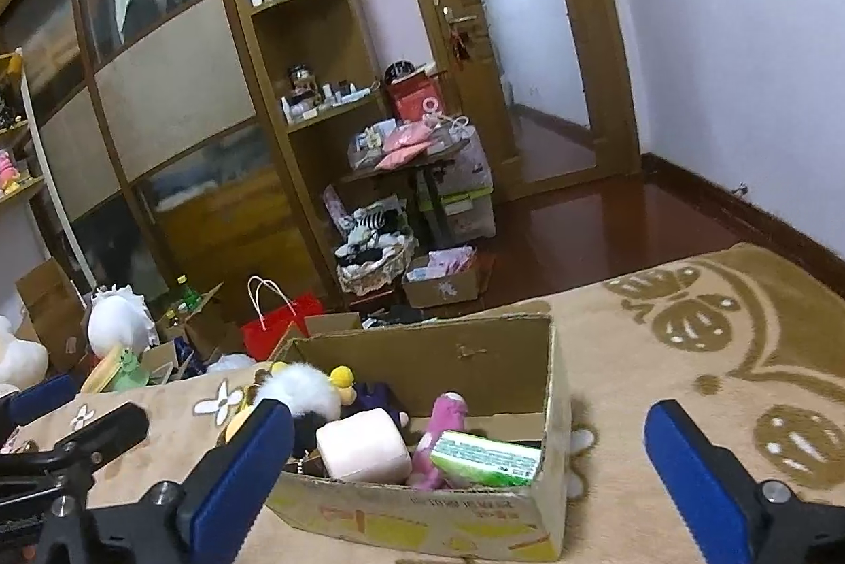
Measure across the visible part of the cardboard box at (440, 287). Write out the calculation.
Actual size ≈ 24.9 cm
Endpoints: (406, 296), (479, 277)
Size in the image = √((479 − 406)² + (296 − 277)²) = 75 px
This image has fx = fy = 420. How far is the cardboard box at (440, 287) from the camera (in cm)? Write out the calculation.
Distance from the camera = focal length × actual size ÷ size in the image = 420 × 24.9 ÷ 75 = 139.4 cm
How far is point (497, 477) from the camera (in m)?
0.231
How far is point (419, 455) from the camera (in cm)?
28.5
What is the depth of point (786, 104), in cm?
93.8
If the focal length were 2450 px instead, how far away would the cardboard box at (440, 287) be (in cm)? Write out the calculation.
Distance from the camera = focal length × actual size ÷ size in the image = 2450 × 24.9 ÷ 75 = 813.4 cm
